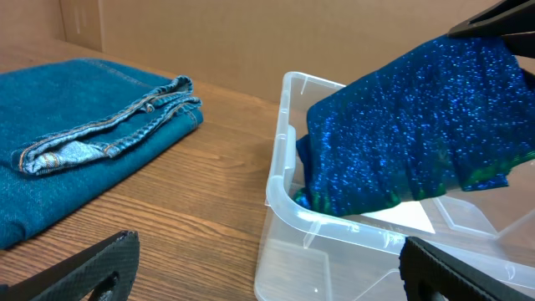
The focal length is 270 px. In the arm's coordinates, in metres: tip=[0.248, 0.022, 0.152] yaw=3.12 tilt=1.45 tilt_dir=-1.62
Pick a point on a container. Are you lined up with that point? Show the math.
Container: at (329, 260)
Going straight down, the gripper lands: below the image
Offset right in the image ≈ 0.061 m
Offset up in the image ≈ 0.050 m
Image right, in the arm's axes = (cos(yaw), sin(yaw)) = (cos(3.12), sin(3.12)) = (-1.000, 0.022)
Image up, in the arm's axes = (-sin(yaw), cos(yaw)) = (-0.022, -1.000)
Move = offset right × image right + offset up × image up = 0.061 × (-1.000, 0.022) + 0.050 × (-0.022, -1.000) = (-0.062, -0.049) m
Goal = tip + move = (0.248, 0.022) + (-0.062, -0.049) = (0.186, -0.027) m
Distance to move = √((-0.062)² + (-0.049)²) = 0.079 m
Lined up (within 0.02 m)? 0.079 ≥ 0.02, so no
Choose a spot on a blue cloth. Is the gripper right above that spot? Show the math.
Blue cloth: at (95, 114)
Going straight down, the gripper lands: below the image
Offset right in the image ≈ -0.194 m
Offset up in the image ≈ 0.248 m
Image right, in the arm's axes = (cos(yaw), sin(yaw)) = (cos(3.12), sin(3.12)) = (-1.000, 0.022)
Image up, in the arm's axes = (-sin(yaw), cos(yaw)) = (-0.022, -1.000)
Move = offset right × image right + offset up × image up = -0.194 × (-1.000, 0.022) + 0.248 × (-0.022, -1.000) = (0.189, -0.252) m
Goal = tip + move = (0.248, 0.022) + (0.189, -0.252) = (0.437, -0.230) m
Distance to move = √(0.189² + (-0.252)²) = 0.315 m
Lined up (within 0.02 m)? 0.315 ≥ 0.02, so no
